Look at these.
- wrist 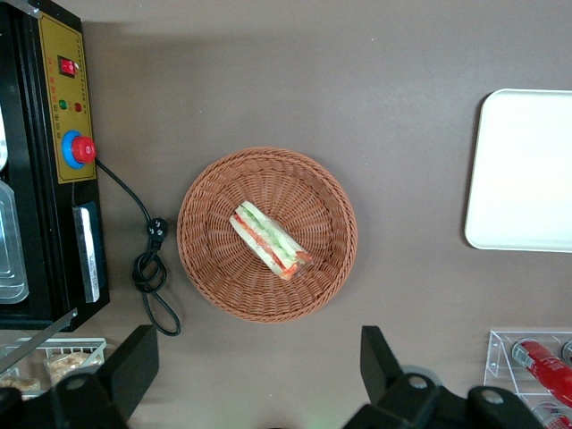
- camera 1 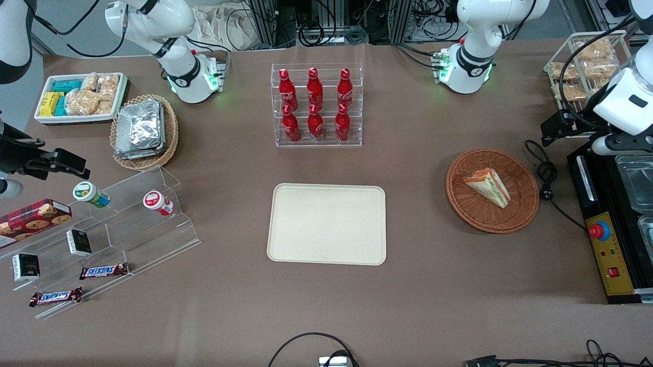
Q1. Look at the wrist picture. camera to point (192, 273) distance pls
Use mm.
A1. 575 millimetres

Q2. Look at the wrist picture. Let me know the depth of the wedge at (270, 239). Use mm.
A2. 513 millimetres

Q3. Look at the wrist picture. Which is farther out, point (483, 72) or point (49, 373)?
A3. point (49, 373)

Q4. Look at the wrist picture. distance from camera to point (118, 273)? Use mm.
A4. 640 millimetres

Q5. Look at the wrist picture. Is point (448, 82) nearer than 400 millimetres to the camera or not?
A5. nope

